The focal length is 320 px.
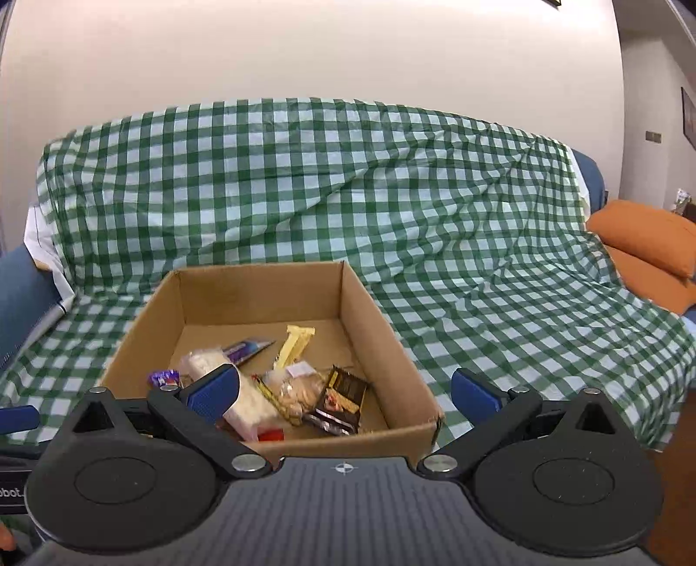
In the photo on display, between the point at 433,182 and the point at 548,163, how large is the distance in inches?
20.98

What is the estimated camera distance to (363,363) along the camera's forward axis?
1.375 ft

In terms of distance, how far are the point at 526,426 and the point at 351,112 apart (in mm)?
824

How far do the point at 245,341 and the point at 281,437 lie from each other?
186 millimetres

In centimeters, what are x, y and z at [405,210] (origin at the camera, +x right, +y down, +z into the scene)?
(15.2, -20.4, 79.0)

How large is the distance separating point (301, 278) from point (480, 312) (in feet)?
1.246

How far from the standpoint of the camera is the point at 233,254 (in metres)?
0.703

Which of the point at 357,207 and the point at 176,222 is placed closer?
the point at 176,222

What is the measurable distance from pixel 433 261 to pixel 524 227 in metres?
0.379

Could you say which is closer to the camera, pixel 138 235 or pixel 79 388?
pixel 79 388

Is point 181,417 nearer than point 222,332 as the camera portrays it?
Yes

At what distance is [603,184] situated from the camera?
103.4 centimetres

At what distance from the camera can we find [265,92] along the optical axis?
70.0 centimetres

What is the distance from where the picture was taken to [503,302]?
0.682 m

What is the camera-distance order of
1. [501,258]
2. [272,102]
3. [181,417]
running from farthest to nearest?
[501,258]
[272,102]
[181,417]

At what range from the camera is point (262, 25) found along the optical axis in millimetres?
629

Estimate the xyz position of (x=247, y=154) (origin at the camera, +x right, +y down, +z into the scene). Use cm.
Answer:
(-22.5, -31.4, 67.9)

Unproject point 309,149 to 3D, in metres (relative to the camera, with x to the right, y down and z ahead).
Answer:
(-0.085, -0.336, 0.715)

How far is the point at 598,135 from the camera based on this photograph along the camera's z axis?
1085mm

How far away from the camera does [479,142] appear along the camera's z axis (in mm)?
838

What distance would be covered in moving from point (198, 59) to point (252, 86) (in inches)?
7.04

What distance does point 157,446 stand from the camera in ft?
0.181

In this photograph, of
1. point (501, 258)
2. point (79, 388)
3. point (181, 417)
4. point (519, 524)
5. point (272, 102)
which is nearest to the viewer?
point (519, 524)
